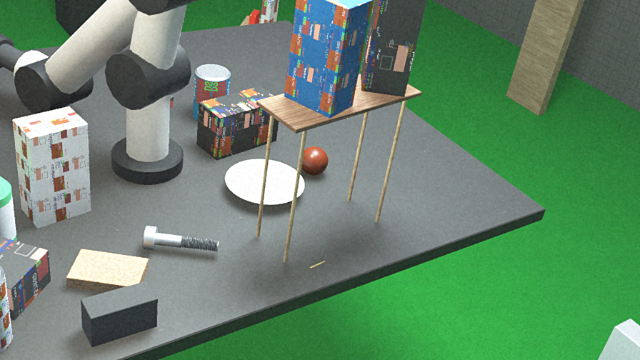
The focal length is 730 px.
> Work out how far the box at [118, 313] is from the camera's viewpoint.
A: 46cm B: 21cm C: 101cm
C
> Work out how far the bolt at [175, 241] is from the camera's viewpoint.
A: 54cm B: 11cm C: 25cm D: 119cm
D
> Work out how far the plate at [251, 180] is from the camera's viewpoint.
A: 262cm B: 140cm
B
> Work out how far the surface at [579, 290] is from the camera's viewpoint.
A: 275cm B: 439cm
A
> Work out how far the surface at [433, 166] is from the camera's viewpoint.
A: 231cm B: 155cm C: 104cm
B
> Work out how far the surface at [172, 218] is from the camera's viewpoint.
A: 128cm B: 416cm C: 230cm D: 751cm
A
